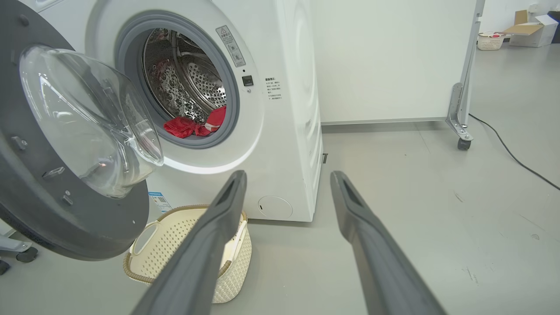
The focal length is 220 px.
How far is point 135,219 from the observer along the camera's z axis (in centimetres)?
37.4

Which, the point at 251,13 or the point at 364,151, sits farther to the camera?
the point at 364,151

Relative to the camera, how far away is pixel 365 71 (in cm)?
87.0

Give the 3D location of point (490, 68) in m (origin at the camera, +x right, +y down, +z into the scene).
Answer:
(1.633, -0.798, 1.561)

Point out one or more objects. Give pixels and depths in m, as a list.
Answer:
- machine (284, 110): 0.455 m

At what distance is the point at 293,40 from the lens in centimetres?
43.0

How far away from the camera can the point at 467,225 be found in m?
0.554

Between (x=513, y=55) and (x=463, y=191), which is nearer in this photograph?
(x=463, y=191)

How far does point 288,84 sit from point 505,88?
5.228ft

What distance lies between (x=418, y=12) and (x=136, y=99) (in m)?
0.925

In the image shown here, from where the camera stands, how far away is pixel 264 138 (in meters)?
0.505

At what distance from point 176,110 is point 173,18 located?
0.963ft

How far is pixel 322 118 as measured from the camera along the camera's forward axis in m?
1.036

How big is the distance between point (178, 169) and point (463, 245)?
0.784 metres

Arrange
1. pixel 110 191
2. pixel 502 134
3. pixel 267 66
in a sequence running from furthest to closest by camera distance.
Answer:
pixel 502 134
pixel 267 66
pixel 110 191

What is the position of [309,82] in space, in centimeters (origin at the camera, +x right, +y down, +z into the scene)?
(8.8, -26.1, 61.9)

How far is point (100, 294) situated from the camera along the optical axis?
580mm

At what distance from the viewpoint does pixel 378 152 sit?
91.5 centimetres
